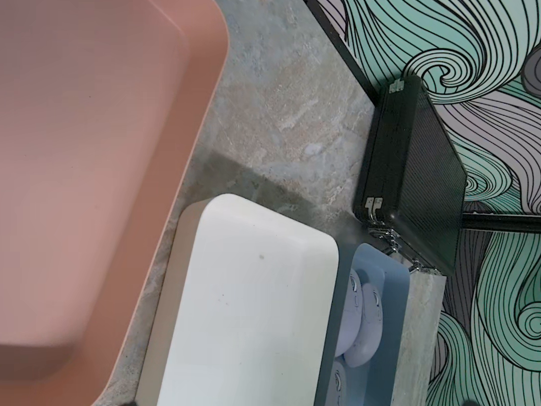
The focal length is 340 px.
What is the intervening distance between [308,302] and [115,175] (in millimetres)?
224

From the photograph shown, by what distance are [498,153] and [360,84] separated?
0.310 m

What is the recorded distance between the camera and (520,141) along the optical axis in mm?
545

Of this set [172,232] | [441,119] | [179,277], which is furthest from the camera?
[441,119]

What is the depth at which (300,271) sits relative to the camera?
369 mm

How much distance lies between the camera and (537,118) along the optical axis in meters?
0.488

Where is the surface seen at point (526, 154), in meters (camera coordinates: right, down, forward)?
(0.458, -0.081, 0.571)

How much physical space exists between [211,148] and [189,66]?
0.062 meters

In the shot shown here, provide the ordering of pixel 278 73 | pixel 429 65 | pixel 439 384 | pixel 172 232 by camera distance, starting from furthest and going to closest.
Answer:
1. pixel 439 384
2. pixel 429 65
3. pixel 278 73
4. pixel 172 232

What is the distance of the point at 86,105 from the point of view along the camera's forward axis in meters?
0.231

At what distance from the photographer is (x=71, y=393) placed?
204 millimetres

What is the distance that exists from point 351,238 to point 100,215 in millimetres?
321

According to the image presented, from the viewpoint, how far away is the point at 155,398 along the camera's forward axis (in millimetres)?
240

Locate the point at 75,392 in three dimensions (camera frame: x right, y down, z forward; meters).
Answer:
(-0.114, 0.105, 0.204)

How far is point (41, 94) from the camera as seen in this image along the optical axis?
214 millimetres

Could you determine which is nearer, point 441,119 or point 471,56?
point 471,56

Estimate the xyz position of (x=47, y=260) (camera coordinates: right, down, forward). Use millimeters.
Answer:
(-135, 33, 217)

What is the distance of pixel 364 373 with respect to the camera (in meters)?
0.499

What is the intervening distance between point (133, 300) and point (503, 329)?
2.682ft

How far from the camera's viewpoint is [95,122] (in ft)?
0.768

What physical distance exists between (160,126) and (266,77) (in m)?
0.129

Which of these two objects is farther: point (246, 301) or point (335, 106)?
point (335, 106)

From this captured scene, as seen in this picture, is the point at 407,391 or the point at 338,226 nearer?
the point at 338,226
